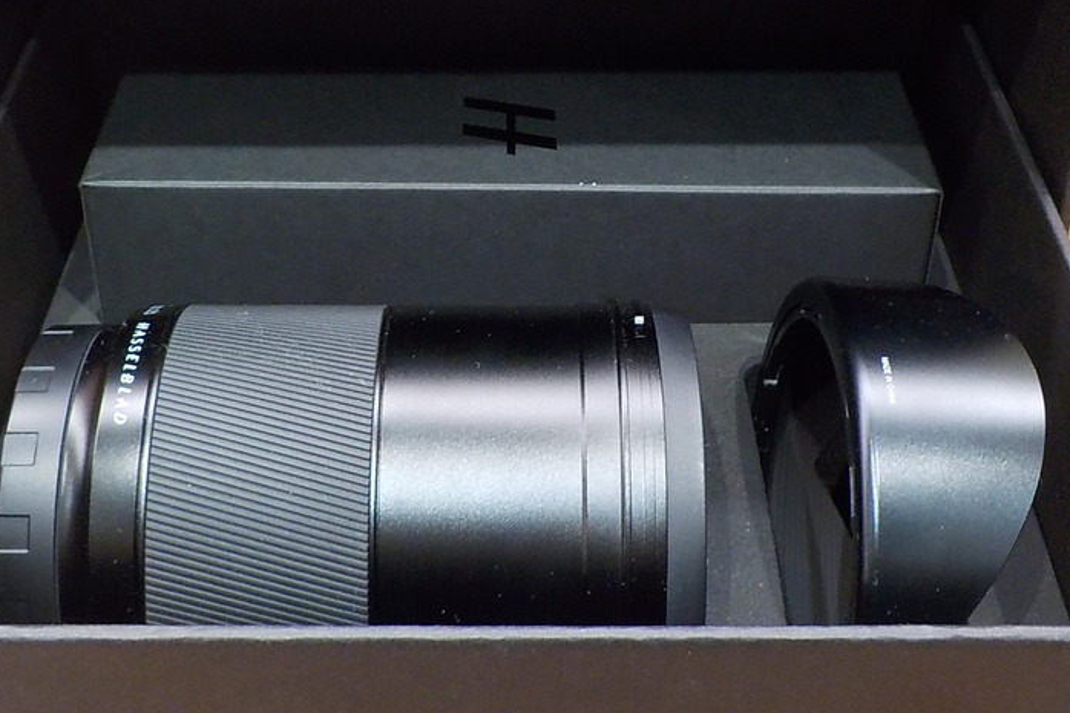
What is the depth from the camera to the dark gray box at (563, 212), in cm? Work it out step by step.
Edges: (84, 197), (942, 197)
True span across the line of sight ≈ 22.4 cm
Span in the image = 942 − 84 = 858 px
Focal length ≈ 1590 px
Distance = focal length × true span / span in the image = 1590 × 22.4 / 858 = 41.5 cm
